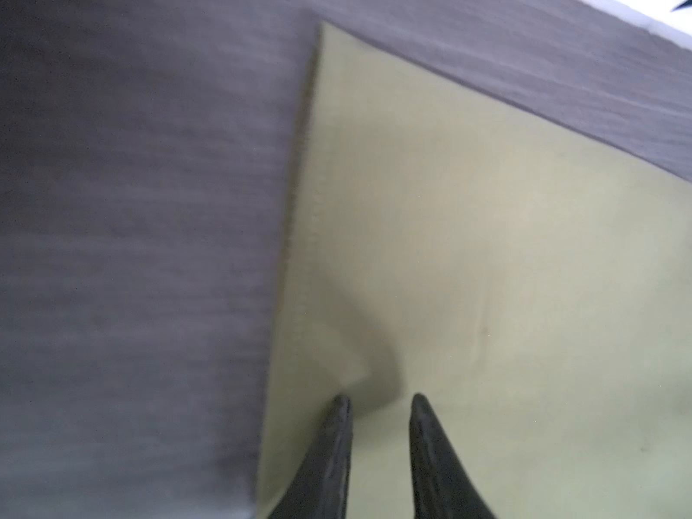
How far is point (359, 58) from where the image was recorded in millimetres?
104

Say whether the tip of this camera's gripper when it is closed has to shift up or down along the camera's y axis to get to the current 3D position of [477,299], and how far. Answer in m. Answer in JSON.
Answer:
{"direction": "up", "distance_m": 0.033}

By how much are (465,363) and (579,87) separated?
13.5 centimetres

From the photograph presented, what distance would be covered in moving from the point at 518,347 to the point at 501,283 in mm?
26

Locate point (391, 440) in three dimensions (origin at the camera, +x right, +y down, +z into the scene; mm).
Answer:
(17, 61, 106)

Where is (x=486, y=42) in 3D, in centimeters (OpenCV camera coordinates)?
(6.1, -8.8, 11.6)

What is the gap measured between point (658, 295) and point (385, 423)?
152 mm

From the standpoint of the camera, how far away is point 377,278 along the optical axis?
0.344 ft

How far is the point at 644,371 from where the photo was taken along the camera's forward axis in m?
0.127

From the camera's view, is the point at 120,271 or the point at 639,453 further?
the point at 639,453

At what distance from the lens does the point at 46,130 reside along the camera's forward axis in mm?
86

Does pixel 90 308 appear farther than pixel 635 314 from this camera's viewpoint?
No

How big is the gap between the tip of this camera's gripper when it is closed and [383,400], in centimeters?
1.1

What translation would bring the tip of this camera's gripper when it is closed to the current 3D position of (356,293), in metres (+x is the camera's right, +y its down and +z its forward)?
(-0.005, -0.036, 0.008)

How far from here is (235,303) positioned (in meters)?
0.096

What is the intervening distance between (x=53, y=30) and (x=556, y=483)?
0.223 metres

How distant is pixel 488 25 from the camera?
4.58 inches

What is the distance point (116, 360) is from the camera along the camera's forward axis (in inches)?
3.54

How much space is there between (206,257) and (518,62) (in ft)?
0.483

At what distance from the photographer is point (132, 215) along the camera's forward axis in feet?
0.296

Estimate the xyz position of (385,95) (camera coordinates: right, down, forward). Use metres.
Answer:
(0.015, -0.057, 0.105)

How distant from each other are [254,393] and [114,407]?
0.118 ft

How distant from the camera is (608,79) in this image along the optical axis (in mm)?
132

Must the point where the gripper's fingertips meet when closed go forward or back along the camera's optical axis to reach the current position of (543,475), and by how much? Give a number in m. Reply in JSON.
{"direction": "forward", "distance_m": 0.018}

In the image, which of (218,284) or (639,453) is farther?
(639,453)
